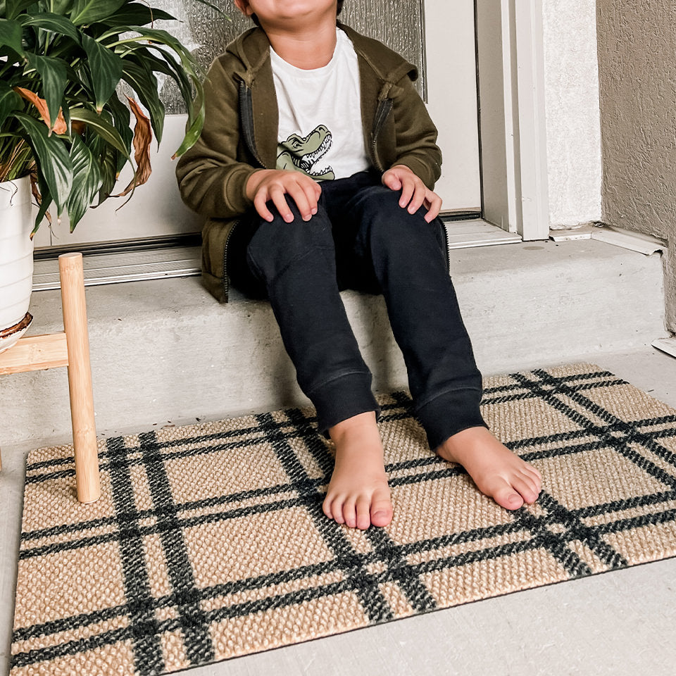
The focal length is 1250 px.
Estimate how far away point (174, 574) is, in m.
1.51
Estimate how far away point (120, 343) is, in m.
1.94
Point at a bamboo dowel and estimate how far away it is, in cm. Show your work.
Location: (79, 376)
Edges: (71, 253), (88, 501)
Size in the image = √((88 - 71)² + (501 - 253)²) = 249 px
Actual size ≈ 32.7 cm
Depth = focal length · actual size / size in the image = 1250 · 32.7 / 249 = 164.2 cm
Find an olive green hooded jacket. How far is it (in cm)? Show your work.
Location: (256, 135)
Edges: (178, 179), (417, 76)
Size in the image = √((417 - 178)² + (179 - 76)²) = 260 px
Actual size ≈ 41.1 cm
Depth = focal length · actual size / size in the image = 1250 · 41.1 / 260 = 197.6 cm
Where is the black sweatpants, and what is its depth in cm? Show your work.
Location: (369, 266)
Edges: (272, 203), (470, 424)
Size in the image = √((470 - 272)² + (424 - 203)²) = 297 px
Actual size ≈ 41.7 cm
Depth = focal length · actual size / size in the image = 1250 · 41.7 / 297 = 175.5 cm
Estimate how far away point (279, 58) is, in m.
2.02
